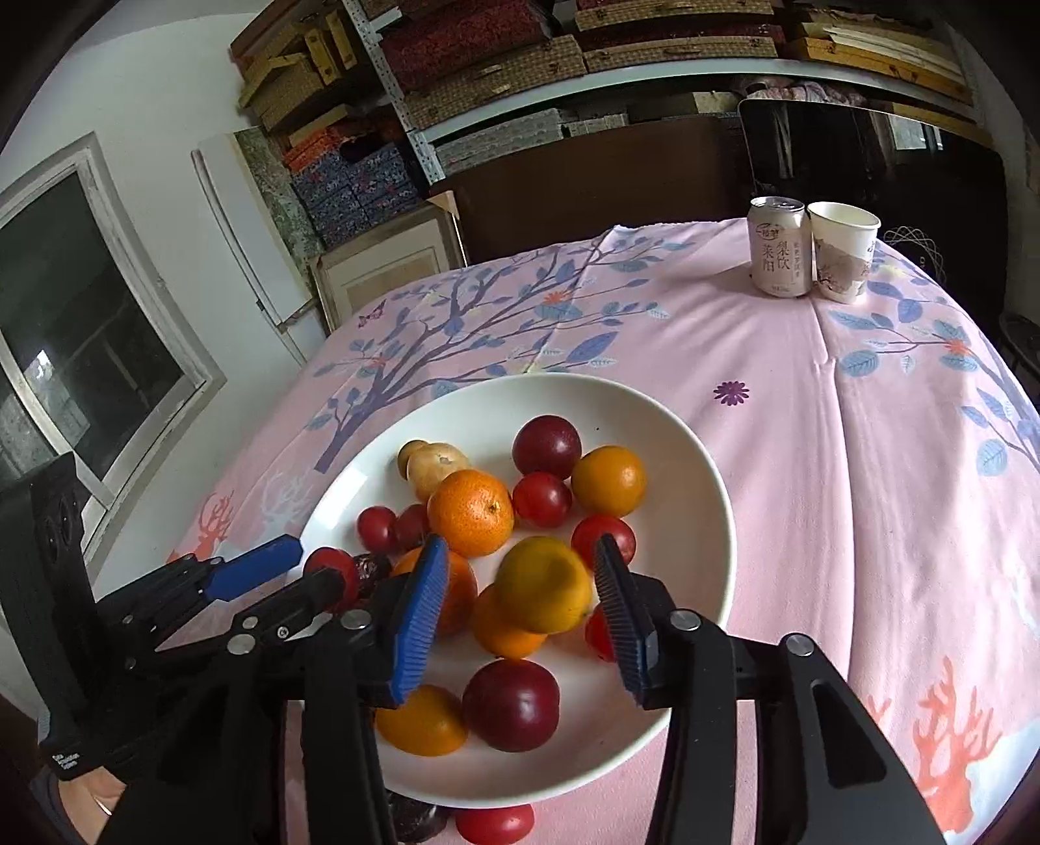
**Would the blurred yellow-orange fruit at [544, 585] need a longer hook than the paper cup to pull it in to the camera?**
no

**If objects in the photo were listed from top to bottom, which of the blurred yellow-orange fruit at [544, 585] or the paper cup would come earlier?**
the paper cup

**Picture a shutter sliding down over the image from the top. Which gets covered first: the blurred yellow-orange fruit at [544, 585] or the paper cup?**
the paper cup

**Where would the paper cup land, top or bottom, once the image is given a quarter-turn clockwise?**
bottom

